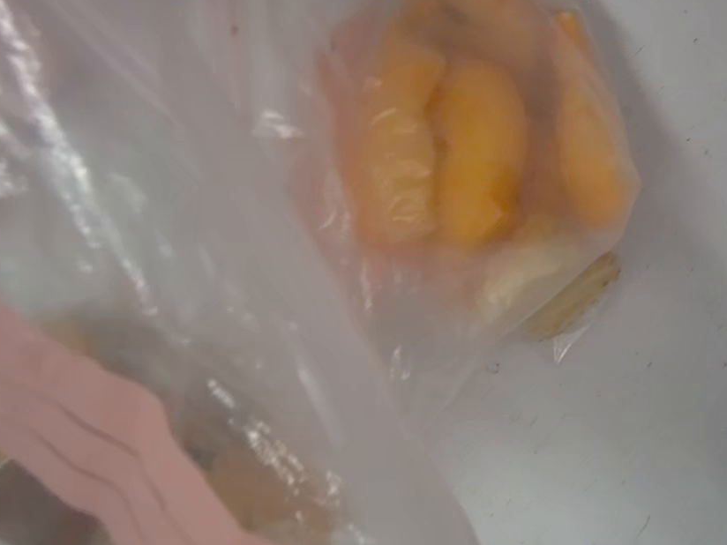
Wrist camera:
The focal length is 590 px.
pixel 401,15 camera depth ... 172 millimetres
Distance (pixel 436,167, pixel 600,25) ... 91 millimetres
pixel 597,212 camera range ... 158 millimetres
viewer distance to pixel 679,328 ... 188 millimetres
camera range to pixel 600,25 ... 192 millimetres
est. distance pixel 679,328 to pixel 693,102 ... 74 millimetres
pixel 436,167 camera distance ... 153 millimetres
camera-to-pixel 693,102 distance ... 191 millimetres
